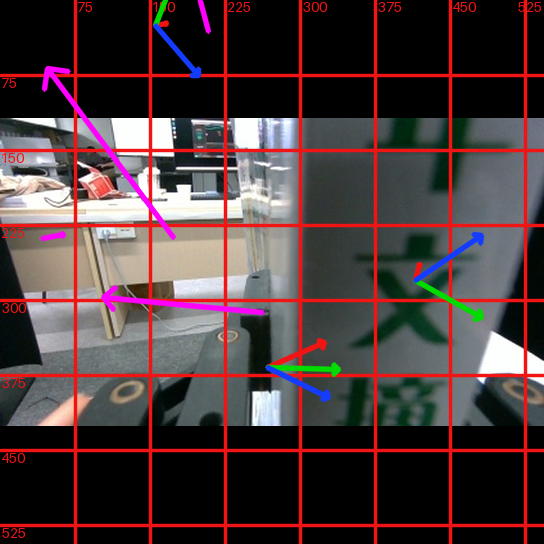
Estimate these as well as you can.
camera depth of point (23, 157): 4.03 meters
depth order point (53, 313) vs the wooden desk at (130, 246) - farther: point (53, 313)
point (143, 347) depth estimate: 1.53 meters
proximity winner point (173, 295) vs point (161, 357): point (161, 357)
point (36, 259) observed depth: 1.33 meters
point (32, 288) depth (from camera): 1.38 meters
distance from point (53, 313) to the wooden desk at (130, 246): 0.89 meters
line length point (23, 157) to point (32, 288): 3.99 meters
